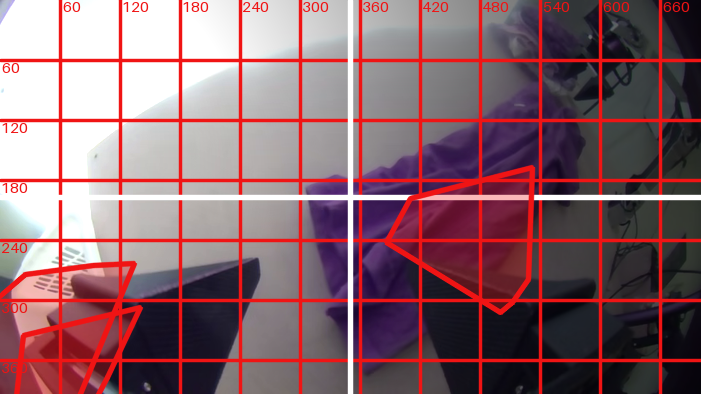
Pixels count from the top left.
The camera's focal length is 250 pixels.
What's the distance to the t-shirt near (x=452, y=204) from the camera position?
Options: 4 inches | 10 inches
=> 10 inches
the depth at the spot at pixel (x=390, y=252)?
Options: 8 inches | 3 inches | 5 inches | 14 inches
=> 8 inches
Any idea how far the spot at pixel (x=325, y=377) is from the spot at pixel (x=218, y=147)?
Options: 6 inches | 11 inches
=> 11 inches
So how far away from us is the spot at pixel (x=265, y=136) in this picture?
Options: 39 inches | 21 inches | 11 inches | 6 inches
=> 11 inches
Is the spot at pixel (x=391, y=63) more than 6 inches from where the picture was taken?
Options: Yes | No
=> Yes
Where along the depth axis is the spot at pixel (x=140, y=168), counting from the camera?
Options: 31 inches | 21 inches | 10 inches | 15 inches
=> 10 inches
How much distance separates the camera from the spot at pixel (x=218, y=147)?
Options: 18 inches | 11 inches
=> 11 inches
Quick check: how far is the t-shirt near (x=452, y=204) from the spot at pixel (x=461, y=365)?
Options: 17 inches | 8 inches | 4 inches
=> 8 inches
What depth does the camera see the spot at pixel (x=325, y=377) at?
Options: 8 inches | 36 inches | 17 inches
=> 8 inches
